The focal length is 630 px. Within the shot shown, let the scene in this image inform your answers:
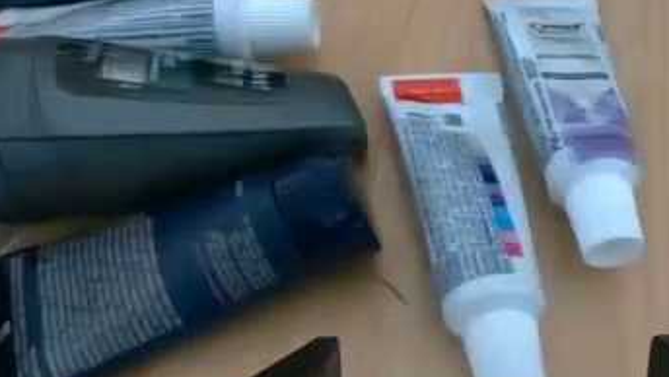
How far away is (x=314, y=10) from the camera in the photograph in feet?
0.63

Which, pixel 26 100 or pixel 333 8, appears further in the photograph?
pixel 333 8

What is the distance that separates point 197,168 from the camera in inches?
6.14

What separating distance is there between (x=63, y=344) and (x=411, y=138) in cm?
9.9

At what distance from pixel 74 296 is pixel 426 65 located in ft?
0.38

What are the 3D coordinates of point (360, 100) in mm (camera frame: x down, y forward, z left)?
(-26, 193, -9)

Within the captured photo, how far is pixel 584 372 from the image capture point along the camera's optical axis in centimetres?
14.1

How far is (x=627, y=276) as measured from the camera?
0.15 meters

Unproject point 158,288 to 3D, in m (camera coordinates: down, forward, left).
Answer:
(0.023, 0.149, 0.039)

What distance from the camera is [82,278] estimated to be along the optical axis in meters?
0.16

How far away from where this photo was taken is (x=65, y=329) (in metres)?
0.15

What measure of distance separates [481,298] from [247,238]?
5.4 cm

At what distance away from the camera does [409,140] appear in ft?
0.56

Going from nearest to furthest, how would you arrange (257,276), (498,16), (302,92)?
(257,276) → (302,92) → (498,16)

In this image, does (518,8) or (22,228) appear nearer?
(22,228)

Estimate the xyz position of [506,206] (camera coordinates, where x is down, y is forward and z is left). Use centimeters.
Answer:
(0.4, 15.1, -4.2)

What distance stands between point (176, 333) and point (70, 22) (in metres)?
0.10

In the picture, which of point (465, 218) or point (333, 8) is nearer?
point (465, 218)

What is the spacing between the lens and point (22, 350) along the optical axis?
157mm

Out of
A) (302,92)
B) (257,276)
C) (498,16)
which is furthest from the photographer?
(498,16)

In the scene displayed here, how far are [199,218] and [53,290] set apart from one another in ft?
0.14

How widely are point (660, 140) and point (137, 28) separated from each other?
5.99 inches

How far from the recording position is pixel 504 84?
0.19 meters
